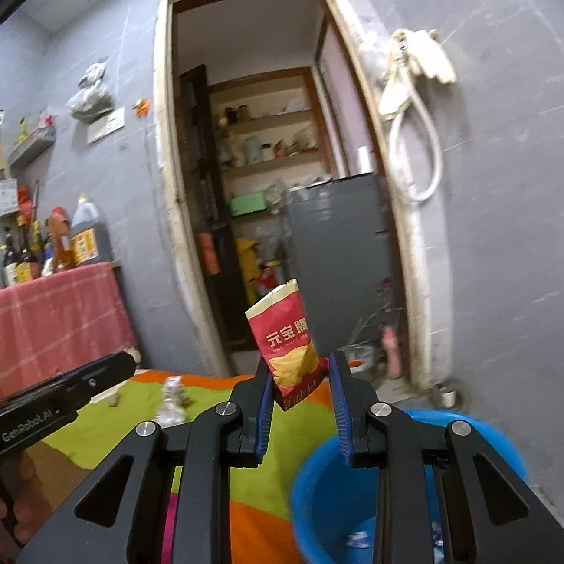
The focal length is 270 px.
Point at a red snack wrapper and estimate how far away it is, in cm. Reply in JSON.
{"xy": [276, 320], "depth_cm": 10.5}
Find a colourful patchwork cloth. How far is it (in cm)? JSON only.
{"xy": [259, 494], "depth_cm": 19.3}
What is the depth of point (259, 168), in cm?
190.7
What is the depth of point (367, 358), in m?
1.036
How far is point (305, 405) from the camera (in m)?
0.352
